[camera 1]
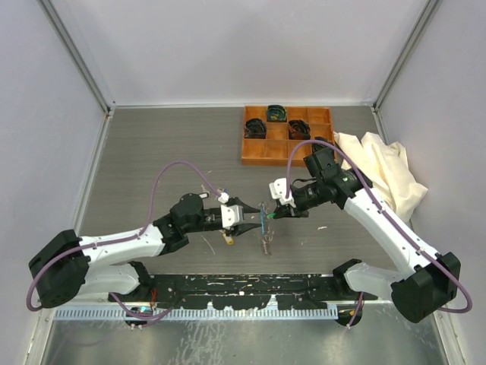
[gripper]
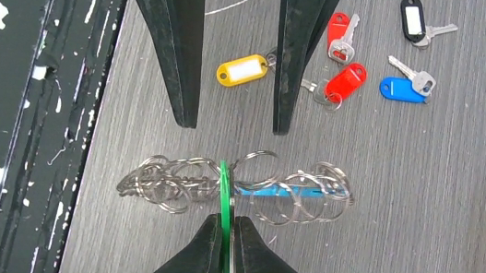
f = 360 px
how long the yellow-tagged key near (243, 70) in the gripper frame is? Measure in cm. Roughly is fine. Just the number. 5
